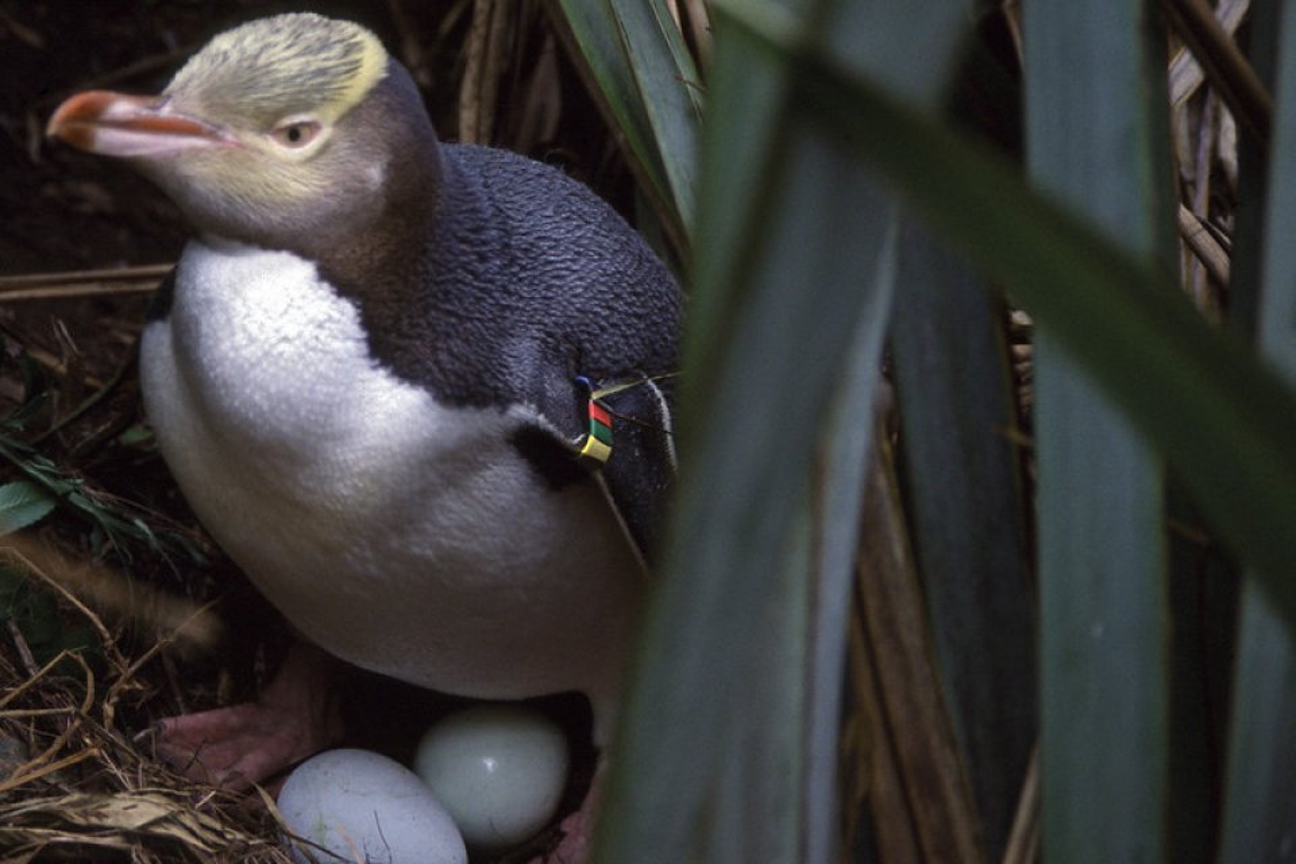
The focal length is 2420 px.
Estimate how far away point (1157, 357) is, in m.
0.630
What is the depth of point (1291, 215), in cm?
79.9
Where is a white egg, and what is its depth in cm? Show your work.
Location: (494, 771)
Edge pixels: (431, 729), (555, 810)
Apparent size = √((555 − 431)² + (810 − 729)²) = 148 px
Real size ≈ 7.0 cm
Depth = focal length × real size / apparent size = 2420 × 7.0 / 148 = 114.5 cm
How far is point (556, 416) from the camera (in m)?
1.000
